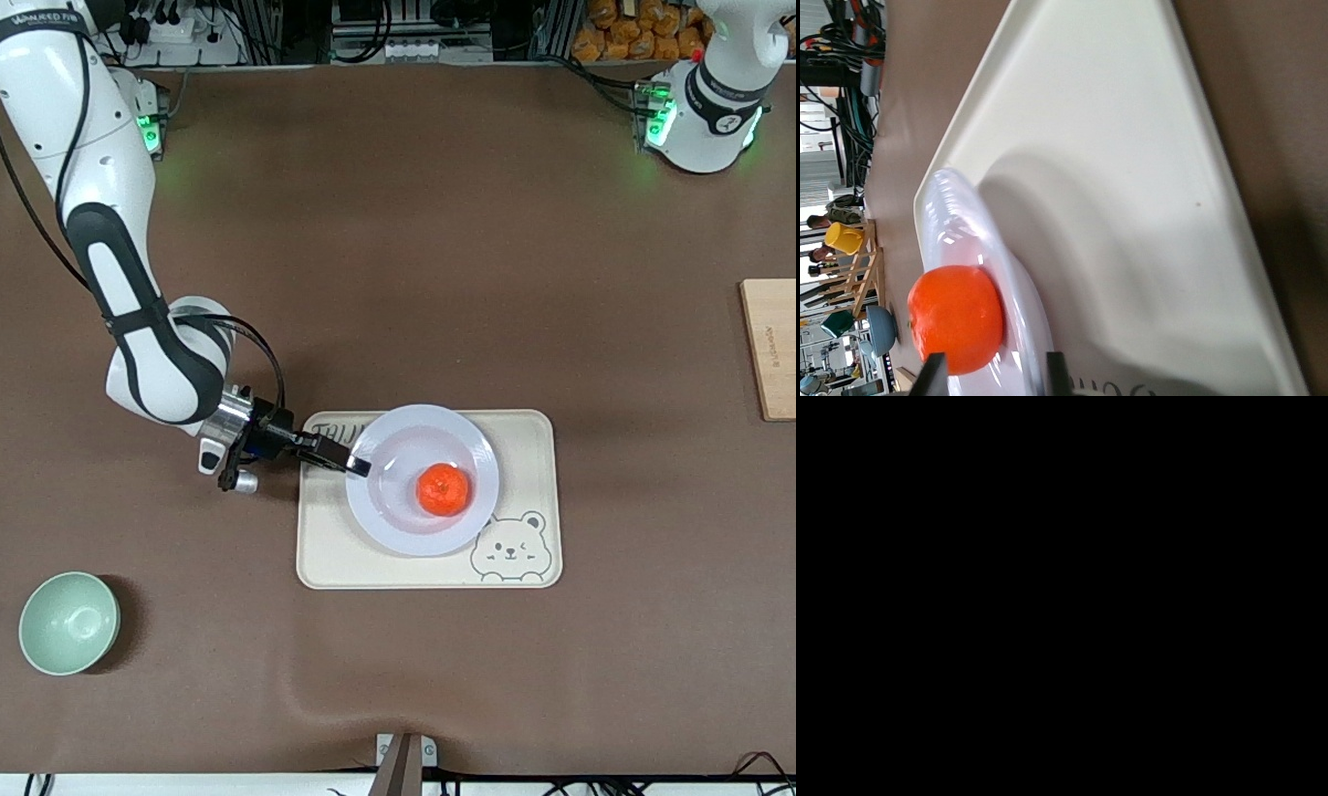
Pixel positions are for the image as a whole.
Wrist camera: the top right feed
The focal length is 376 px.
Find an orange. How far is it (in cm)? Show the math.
Location: (955, 319)
Edge pixels: (946, 265), (968, 372)
Size in pixels = sqrt((968 - 946)^2 + (372 - 265)^2) = 109 px
Physical size ≈ 6.8 cm
Depth = focal length * physical size / size in pixels = 376 * 6.8 / 109 = 23.5 cm
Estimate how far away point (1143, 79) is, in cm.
12.5
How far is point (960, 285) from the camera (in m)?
0.233
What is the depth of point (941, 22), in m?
0.309
